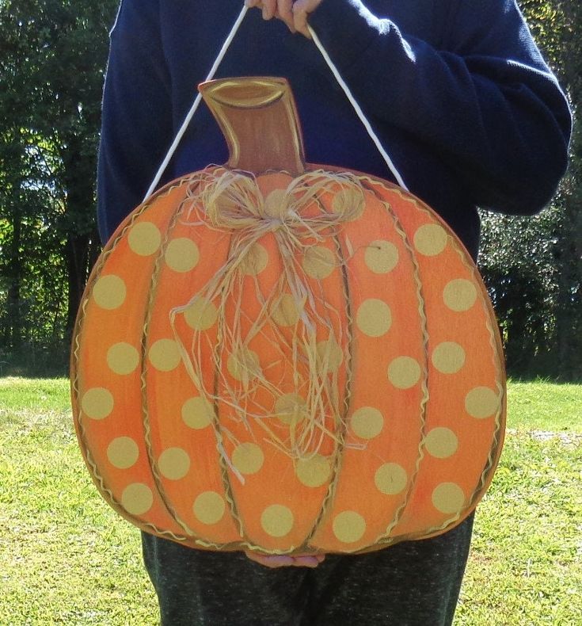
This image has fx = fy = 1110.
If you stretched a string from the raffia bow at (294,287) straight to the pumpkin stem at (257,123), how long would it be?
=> Roughly 17.9 cm.
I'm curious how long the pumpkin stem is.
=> 13.1 cm end to end.
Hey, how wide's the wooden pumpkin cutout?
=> 46.5 cm or so.
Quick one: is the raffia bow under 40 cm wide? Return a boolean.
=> true
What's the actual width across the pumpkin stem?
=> It measures about 8.7 cm.
